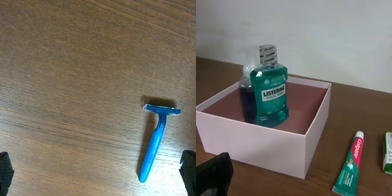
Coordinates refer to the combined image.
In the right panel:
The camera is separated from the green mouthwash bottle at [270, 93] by 36 cm.
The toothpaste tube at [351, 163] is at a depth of 29 cm.
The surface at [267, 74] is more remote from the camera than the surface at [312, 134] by 6 cm.
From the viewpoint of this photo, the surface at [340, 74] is 61 cm away.
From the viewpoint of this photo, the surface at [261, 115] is 38 cm away.
